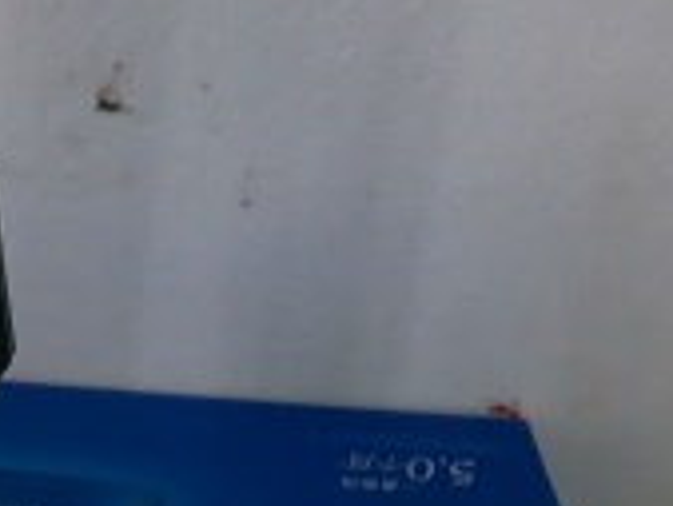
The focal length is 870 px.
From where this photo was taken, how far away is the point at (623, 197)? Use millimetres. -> 227
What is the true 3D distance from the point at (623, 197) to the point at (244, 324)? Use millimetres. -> 106
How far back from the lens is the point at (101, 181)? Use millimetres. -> 225
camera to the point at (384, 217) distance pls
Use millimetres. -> 228
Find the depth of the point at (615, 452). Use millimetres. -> 252
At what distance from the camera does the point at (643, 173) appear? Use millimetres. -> 224
